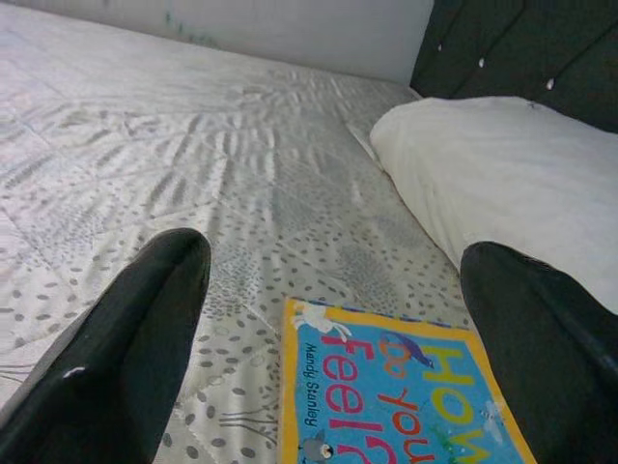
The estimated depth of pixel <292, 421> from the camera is 25.6 cm.
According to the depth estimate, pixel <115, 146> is 54.8 cm from the camera.
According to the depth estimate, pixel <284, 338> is 31.5 cm from the camera.
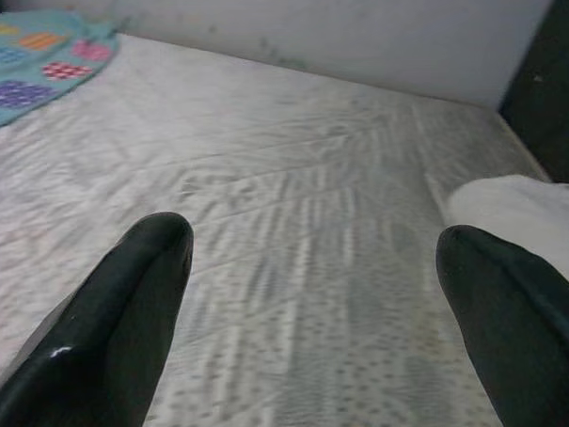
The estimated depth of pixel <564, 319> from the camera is 6.0 cm.
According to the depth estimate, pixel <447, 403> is 44.9 cm from the camera.
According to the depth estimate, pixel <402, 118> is 111.3 cm from the camera.
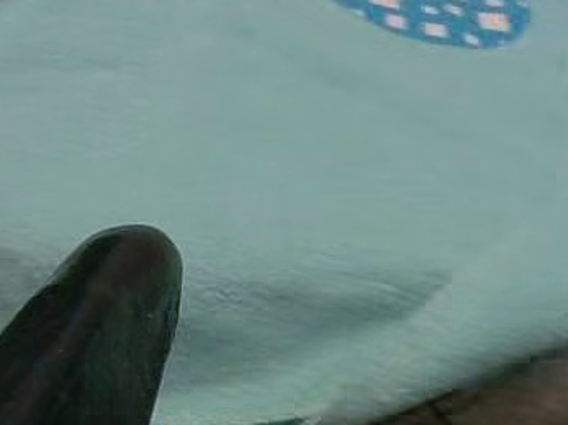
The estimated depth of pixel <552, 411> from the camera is 22.5 cm.
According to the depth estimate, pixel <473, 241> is 23.3 cm from the camera.
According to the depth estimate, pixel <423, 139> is 27.3 cm from the camera.
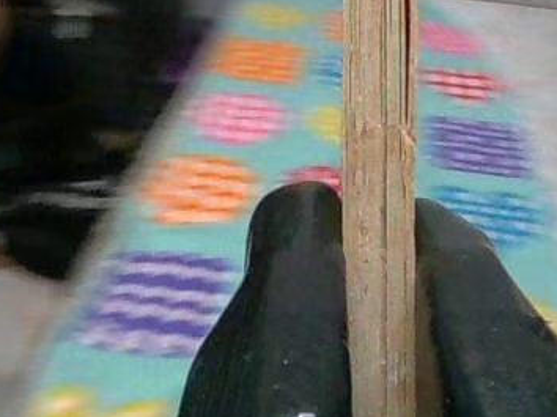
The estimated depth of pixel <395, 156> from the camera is 7.8 cm.
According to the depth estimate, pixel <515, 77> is 97.6 cm from the camera.
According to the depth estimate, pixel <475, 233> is 8.1 cm from the camera.
